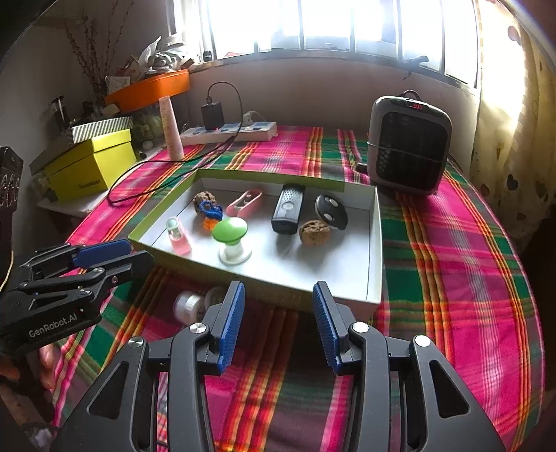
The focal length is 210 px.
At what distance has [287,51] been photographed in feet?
1.441

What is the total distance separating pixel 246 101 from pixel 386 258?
60.0 cm

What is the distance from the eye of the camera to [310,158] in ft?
1.181

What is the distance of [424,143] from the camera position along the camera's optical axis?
207mm

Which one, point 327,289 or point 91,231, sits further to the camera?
point 91,231

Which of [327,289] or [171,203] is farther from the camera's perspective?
[171,203]

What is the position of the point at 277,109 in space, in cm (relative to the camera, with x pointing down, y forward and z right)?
(-36.7, 55.9, 0.3)

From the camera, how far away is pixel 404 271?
0.590 feet

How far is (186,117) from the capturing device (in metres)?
0.604

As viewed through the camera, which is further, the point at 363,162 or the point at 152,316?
the point at 363,162

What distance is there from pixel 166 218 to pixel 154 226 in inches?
0.81

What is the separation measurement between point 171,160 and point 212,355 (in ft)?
1.463

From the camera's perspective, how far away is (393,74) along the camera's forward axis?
39.6 cm

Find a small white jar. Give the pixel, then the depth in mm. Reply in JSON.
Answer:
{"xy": [189, 306], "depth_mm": 145}

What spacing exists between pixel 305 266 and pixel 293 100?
533 mm

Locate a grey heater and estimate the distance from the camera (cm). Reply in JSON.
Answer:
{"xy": [408, 146], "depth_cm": 22.1}

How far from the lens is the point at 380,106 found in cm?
21.6

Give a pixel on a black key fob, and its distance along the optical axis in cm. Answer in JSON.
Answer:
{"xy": [331, 207], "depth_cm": 22.4}

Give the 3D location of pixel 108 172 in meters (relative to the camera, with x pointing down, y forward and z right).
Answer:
(-0.139, 0.367, -0.386)

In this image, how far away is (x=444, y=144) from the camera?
194 mm

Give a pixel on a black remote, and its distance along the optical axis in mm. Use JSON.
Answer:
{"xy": [288, 208], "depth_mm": 221}
